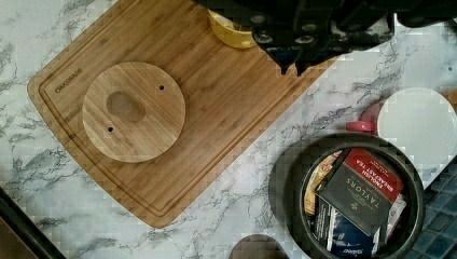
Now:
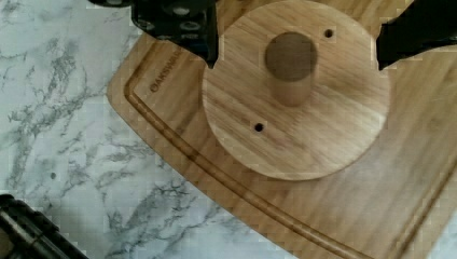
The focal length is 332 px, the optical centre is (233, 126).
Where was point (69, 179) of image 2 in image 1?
out of view
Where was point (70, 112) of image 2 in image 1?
[1, 90]
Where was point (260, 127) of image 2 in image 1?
[111, 129]
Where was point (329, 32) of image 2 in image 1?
[161, 87]
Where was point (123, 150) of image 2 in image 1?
[31, 122]
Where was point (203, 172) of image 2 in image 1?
[76, 146]
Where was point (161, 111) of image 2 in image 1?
[59, 105]
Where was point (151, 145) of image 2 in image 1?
[48, 124]
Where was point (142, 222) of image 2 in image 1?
[34, 168]
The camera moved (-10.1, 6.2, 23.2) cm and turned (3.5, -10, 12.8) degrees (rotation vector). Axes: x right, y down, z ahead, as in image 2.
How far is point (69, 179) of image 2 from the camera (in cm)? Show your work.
Same point in image 1: out of view, so can't triangulate
Depth ~ 32.2 cm
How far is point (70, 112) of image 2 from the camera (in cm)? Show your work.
Same point in image 1: (1, 90)
Lens distortion: small
Without the rotation = (1, 90) rotated by (-3.5, 10, -12.8) degrees = (78, 154)
Shift in y = 154 - 112 = 42 px
Pixels from centre = 154 - 126 = 28 px
Depth = (focal length * move down - pixels from centre * move ahead) / shift = (332 * 6.2 - 28 * 23.2) / 42 = (2058.4 - 649.6) / 42 = 1408.8 / 42 = 33.5 cm
